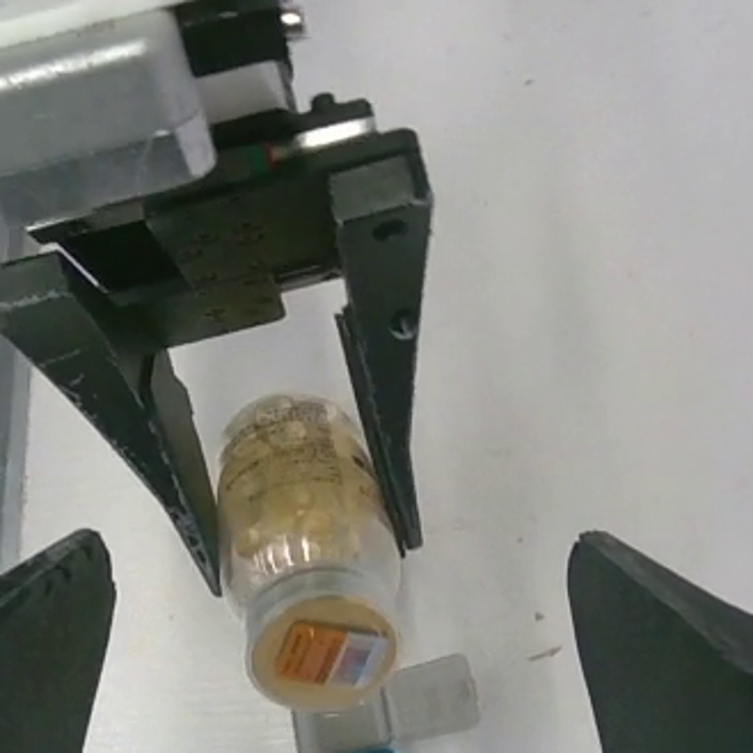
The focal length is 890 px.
**In a straight line, how far is the pill bottle from the fingertips?
a: 8.0 cm
b: 11.8 cm**
a

